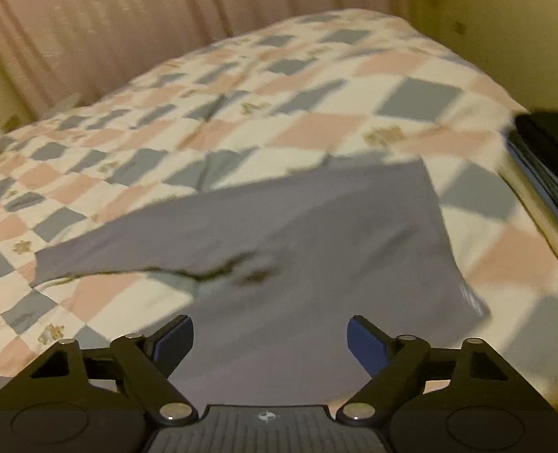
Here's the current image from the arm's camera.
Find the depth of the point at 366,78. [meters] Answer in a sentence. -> The point at 366,78 appears at a camera distance of 0.664 meters.
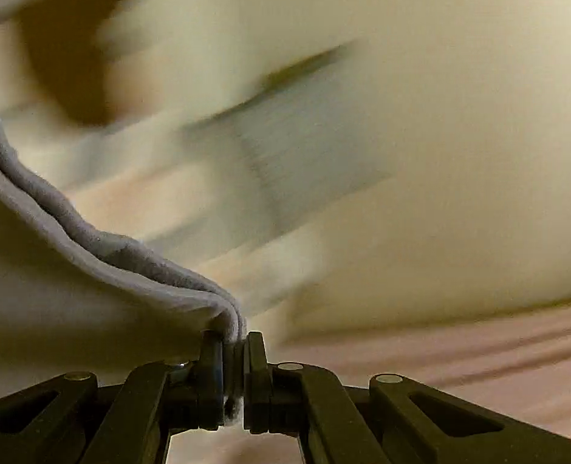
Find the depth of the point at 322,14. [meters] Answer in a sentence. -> The point at 322,14 appears at a camera distance of 1.031 meters.
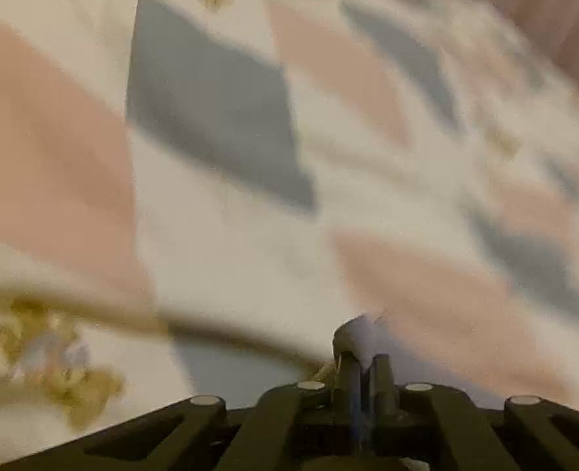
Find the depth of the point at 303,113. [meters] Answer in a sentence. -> The point at 303,113 appears at a camera distance of 0.348 meters.
